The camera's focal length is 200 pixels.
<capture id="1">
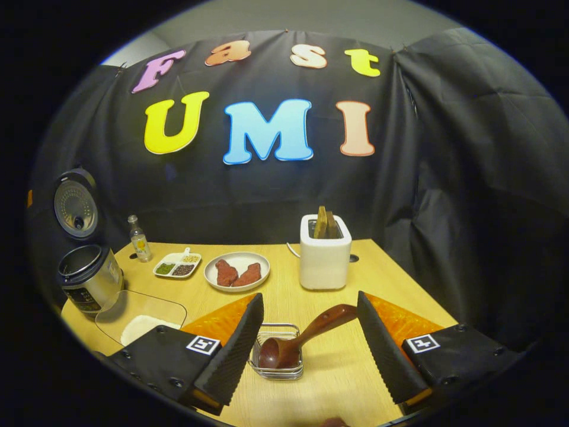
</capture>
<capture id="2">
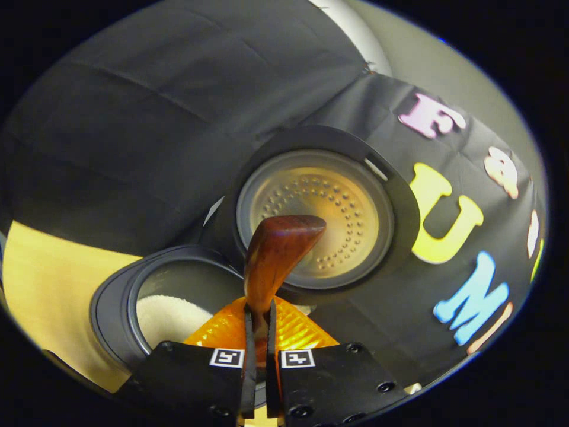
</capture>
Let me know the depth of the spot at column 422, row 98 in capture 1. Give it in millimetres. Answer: 576 mm.
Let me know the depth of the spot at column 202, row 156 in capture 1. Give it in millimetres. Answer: 701 mm.
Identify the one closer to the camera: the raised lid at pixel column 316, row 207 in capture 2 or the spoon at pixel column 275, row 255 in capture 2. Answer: The spoon.
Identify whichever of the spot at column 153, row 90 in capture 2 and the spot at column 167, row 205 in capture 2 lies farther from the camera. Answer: The spot at column 167, row 205 in capture 2.
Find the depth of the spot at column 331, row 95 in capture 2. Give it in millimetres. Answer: 1048 mm.
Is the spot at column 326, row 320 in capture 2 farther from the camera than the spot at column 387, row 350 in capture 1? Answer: Yep.
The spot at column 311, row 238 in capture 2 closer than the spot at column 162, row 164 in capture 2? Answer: Yep.
